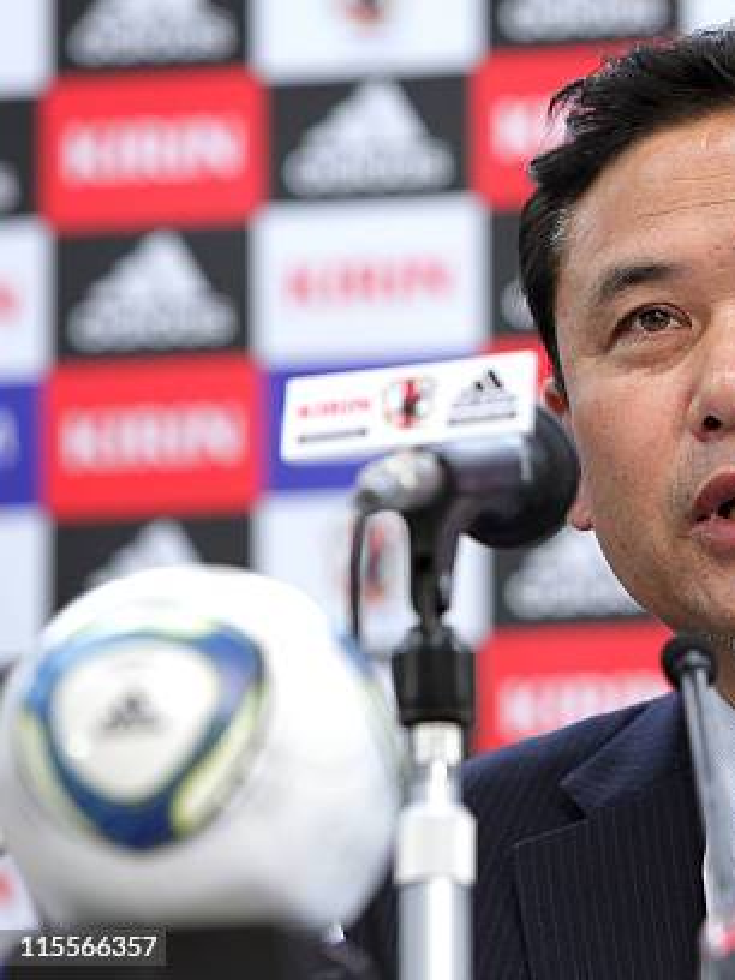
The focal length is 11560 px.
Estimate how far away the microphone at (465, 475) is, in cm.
410.6
